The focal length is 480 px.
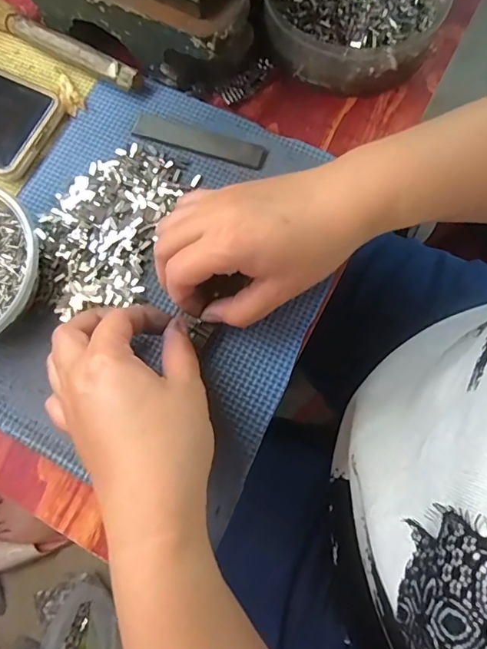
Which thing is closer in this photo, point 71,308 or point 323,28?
point 71,308

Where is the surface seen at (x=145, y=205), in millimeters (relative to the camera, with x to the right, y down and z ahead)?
(-70, -84, 329)

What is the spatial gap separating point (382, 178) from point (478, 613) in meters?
0.198

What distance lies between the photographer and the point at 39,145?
1.128 ft

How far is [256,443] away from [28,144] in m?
0.269

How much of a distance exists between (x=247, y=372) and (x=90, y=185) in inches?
6.91

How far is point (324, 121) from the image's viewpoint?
14.27 inches

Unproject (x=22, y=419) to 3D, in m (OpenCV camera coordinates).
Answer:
(-0.143, 0.061, 0.305)

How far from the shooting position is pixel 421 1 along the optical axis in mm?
369

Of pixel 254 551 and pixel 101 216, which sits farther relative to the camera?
pixel 254 551

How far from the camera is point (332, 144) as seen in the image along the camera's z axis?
35.2 cm

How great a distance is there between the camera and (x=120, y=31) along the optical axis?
12.86 inches

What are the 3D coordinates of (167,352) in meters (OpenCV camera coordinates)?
(-0.043, 0.015, 0.265)

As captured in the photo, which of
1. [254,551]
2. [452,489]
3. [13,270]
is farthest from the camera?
[254,551]

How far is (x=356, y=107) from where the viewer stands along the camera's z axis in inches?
14.27

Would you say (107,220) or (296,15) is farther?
(296,15)

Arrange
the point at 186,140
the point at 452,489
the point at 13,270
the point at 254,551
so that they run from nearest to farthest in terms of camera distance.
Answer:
the point at 452,489
the point at 13,270
the point at 186,140
the point at 254,551

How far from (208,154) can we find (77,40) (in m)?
0.139

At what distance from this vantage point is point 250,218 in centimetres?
24.9

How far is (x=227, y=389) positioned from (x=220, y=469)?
0.048 meters

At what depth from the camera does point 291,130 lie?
36.0 cm

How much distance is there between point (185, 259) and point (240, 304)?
0.043 m

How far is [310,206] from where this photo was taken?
0.254 m
